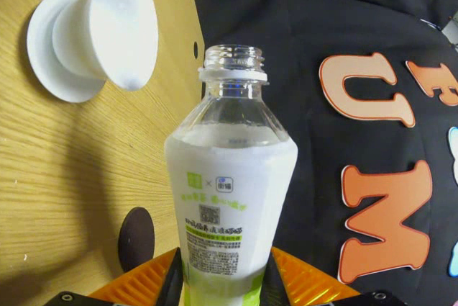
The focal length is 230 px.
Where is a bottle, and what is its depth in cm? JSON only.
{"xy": [230, 147], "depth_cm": 8.1}
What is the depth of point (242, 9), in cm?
57.7
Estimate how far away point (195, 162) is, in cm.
8.3
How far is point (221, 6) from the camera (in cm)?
58.3
